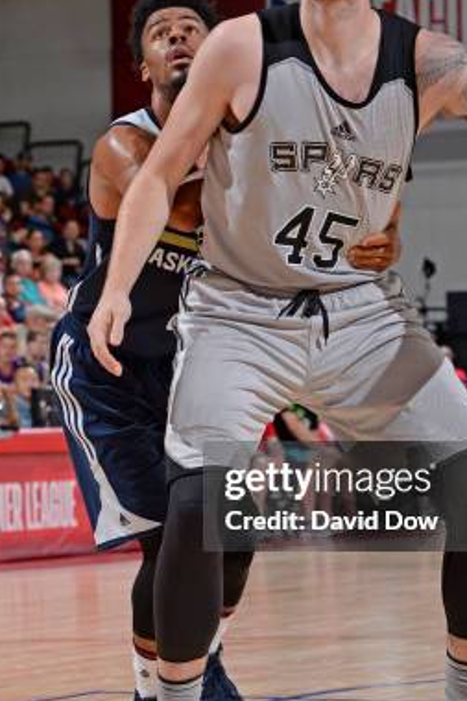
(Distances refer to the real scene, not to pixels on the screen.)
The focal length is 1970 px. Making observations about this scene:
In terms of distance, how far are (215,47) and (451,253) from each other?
745 inches

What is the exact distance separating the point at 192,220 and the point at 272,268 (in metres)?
0.55

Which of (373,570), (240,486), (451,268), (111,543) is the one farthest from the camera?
(451,268)

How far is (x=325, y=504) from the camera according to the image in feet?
14.0

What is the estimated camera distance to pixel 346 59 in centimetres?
429

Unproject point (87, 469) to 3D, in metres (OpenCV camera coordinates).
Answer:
(-0.37, 0.30, 5.03)

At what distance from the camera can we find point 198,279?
4.37 metres

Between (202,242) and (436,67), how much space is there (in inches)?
28.0

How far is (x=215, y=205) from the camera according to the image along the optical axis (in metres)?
4.27

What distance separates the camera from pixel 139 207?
4.17 metres

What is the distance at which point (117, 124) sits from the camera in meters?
4.75

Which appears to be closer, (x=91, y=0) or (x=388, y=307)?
(x=388, y=307)

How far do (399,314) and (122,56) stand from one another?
2042cm

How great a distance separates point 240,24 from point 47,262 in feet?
40.3

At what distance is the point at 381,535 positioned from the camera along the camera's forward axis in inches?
184

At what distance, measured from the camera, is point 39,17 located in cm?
2500

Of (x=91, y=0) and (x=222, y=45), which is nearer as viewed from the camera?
(x=222, y=45)

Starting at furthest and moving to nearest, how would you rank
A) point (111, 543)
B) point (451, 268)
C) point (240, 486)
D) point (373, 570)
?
1. point (451, 268)
2. point (373, 570)
3. point (111, 543)
4. point (240, 486)

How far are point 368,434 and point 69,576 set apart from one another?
7.54 m

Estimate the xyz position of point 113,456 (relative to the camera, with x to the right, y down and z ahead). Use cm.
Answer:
(-30, 26, 493)

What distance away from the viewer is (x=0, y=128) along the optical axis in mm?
24742

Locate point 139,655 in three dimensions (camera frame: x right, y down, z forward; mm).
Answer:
(-232, 754, 4905)

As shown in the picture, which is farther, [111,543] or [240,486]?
[111,543]
